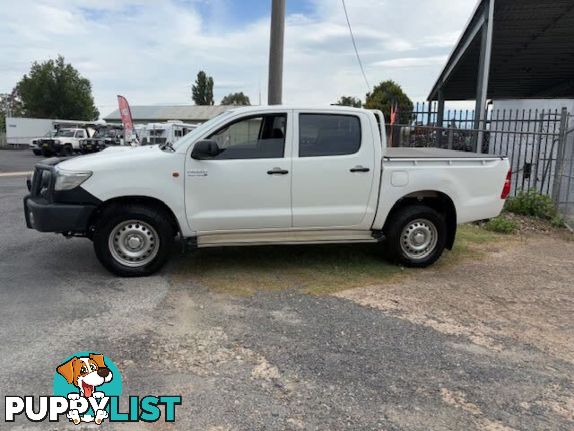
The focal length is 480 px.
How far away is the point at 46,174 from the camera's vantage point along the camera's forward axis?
208 inches

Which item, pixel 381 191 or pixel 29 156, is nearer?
pixel 381 191

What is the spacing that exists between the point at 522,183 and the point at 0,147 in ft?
148

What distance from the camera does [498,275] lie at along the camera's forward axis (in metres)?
5.77

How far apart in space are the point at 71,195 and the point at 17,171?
681 inches

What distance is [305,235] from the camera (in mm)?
5594

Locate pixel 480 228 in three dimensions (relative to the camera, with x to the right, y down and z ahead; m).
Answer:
(3.35, 0.23, 8.34)

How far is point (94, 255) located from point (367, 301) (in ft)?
11.8

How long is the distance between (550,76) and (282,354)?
26.9m

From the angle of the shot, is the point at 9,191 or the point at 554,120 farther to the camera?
the point at 9,191

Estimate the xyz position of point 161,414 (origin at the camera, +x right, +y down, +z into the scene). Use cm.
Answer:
(-77, 122, 295)

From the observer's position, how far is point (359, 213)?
5578mm

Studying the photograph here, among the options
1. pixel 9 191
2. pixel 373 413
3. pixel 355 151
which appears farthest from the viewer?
pixel 9 191

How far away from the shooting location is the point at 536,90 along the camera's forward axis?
31812mm

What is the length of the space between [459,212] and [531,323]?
5.85 feet

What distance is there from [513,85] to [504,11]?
19.2 metres

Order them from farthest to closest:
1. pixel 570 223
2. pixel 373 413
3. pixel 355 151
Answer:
1. pixel 570 223
2. pixel 355 151
3. pixel 373 413

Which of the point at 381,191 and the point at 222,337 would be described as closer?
the point at 222,337

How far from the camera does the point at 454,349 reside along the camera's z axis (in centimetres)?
383

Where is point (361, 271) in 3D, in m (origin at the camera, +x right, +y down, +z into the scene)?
(0.88, 0.67, 5.73)

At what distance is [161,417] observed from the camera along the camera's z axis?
2.92 metres

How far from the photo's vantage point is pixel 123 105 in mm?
18656

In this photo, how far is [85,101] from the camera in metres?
52.5
